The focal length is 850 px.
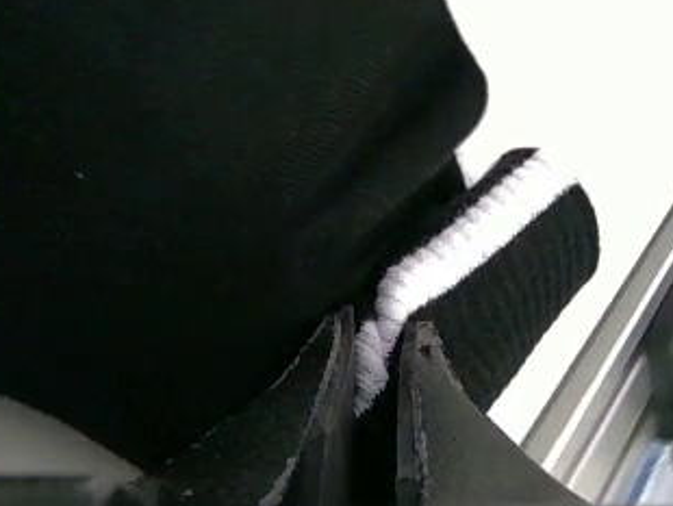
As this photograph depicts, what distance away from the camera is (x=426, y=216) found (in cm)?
16.0

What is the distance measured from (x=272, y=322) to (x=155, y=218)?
1.07 inches

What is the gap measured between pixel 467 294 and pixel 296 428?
0.07 meters

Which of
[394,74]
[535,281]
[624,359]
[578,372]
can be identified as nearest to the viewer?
[394,74]

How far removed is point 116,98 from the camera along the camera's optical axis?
11.7 centimetres

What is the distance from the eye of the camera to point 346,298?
0.15m

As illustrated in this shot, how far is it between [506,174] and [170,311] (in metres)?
0.07

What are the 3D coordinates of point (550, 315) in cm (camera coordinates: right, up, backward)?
(4.4, -1.3, -17.1)

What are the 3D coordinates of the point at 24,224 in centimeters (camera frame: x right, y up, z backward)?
(-4.0, 0.4, -11.3)

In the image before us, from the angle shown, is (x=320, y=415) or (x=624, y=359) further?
(x=624, y=359)

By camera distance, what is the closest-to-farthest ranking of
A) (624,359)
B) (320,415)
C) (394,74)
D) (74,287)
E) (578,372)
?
(320,415)
(74,287)
(394,74)
(578,372)
(624,359)

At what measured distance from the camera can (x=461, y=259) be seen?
15.5 cm

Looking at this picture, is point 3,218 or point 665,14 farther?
point 665,14

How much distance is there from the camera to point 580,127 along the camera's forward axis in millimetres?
245

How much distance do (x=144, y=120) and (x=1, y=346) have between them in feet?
0.12

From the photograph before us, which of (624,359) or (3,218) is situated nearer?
(3,218)

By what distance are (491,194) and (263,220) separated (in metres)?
0.05

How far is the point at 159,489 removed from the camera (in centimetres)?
7.6

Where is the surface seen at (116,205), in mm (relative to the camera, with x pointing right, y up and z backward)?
(-30, 7, -120)

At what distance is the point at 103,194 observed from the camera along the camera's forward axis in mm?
118

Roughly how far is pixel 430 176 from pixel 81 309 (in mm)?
68

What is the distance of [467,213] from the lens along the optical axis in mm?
160

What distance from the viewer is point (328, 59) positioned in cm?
13.7
